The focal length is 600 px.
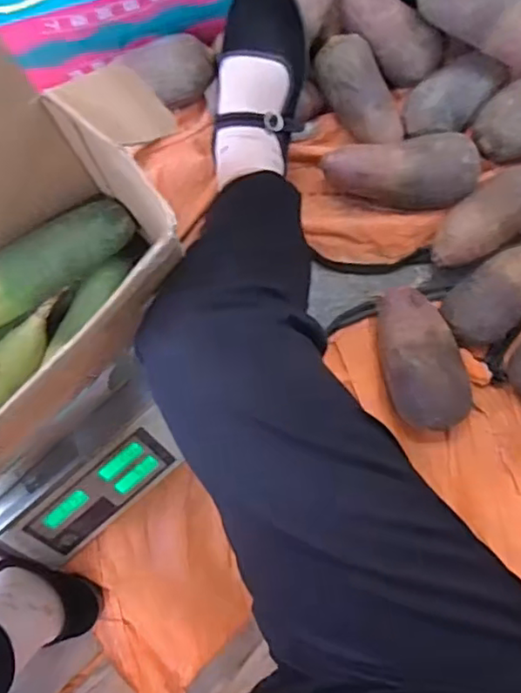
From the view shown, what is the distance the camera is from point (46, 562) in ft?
2.201

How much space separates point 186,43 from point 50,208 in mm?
306

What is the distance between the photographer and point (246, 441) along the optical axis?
353 millimetres

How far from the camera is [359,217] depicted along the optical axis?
0.746m

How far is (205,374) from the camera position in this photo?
1.153 ft

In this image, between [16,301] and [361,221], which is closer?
[16,301]

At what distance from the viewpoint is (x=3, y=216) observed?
49.6 cm

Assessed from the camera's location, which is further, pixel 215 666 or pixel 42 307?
pixel 215 666

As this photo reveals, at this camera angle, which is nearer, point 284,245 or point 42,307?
point 42,307

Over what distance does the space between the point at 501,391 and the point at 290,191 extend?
35.5cm

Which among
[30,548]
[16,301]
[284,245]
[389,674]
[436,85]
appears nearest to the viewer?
[389,674]

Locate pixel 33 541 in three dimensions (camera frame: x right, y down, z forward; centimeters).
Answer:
(-26.2, 22.5, 65.2)

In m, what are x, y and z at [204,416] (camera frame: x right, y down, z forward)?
(-0.035, 0.043, 0.358)

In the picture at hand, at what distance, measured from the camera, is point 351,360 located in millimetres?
733

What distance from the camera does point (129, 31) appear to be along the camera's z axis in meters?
0.733

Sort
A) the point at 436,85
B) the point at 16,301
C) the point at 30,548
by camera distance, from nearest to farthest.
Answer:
the point at 16,301
the point at 30,548
the point at 436,85

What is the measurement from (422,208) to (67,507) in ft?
1.785

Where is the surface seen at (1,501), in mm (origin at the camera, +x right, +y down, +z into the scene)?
(-284, 169, 616)

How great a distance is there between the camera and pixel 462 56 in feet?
2.489

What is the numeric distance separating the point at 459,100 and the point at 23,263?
54.1 centimetres

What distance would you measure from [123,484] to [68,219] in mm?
328

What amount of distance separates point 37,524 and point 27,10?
0.573m

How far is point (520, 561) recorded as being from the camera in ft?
2.365
